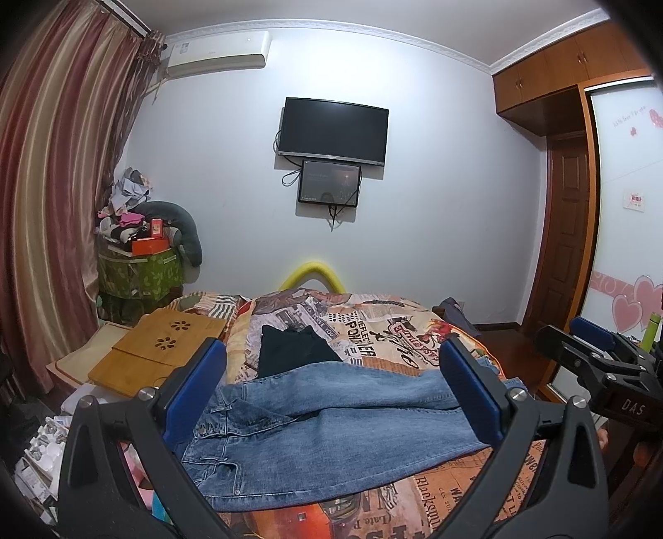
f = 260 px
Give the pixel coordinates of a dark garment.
290,350
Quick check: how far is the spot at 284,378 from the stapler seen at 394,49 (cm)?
stapler not visible
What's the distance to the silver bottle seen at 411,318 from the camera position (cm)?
no silver bottle visible
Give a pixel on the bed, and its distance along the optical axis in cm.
414,336, 87.0 cm
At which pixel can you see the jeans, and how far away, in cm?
332,419, 36.6 cm
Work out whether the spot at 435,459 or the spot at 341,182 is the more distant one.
spot at 341,182
